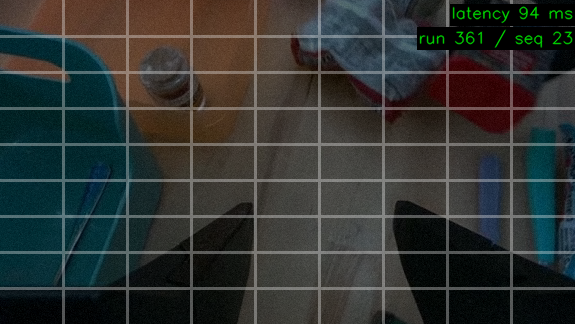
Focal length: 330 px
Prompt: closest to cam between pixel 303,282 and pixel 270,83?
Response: Pixel 303,282.

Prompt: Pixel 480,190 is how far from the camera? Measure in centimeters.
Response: 26.7cm.

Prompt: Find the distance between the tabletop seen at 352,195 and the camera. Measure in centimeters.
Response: 27.2cm.

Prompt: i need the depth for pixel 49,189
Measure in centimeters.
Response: 27.8cm.

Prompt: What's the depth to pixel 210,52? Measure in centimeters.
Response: 32.5cm.

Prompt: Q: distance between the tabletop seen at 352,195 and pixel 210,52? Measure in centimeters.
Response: 19.3cm.

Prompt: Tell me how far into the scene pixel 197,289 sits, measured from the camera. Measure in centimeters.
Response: 6.0cm.

